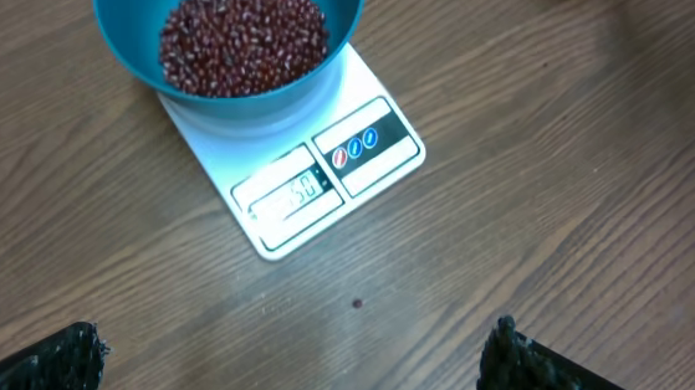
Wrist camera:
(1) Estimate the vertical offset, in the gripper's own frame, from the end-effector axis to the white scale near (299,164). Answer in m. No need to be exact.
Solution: 0.04 m down
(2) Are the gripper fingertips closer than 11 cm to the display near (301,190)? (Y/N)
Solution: N
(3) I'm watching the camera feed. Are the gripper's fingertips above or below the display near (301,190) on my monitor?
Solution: below
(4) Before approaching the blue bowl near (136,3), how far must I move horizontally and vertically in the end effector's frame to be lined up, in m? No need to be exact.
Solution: 0.11 m left; 0.07 m up
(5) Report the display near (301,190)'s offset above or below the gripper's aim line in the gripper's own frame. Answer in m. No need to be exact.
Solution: 0.05 m down
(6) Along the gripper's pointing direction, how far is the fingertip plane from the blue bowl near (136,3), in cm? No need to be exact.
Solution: 24 cm
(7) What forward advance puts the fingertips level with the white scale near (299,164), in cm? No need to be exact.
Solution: 22 cm
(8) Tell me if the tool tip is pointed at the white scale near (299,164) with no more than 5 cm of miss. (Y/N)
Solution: Y
